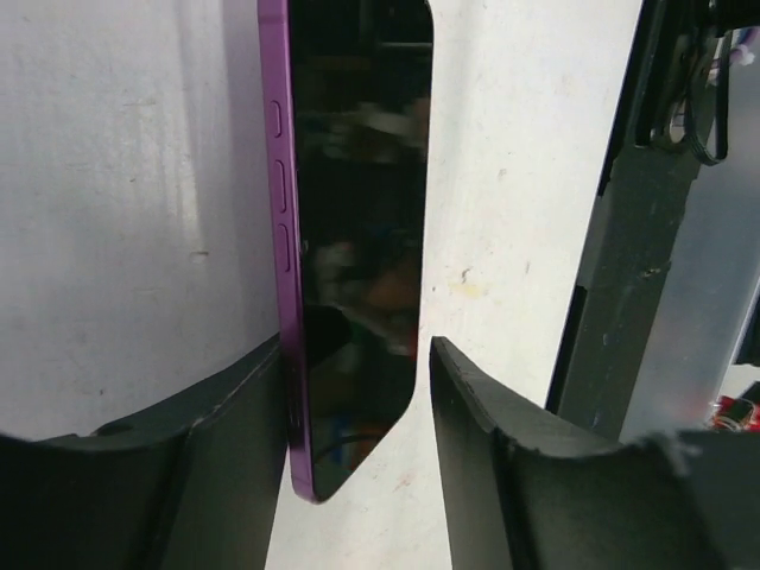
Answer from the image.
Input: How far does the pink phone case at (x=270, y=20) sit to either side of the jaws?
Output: left by 1.8 cm
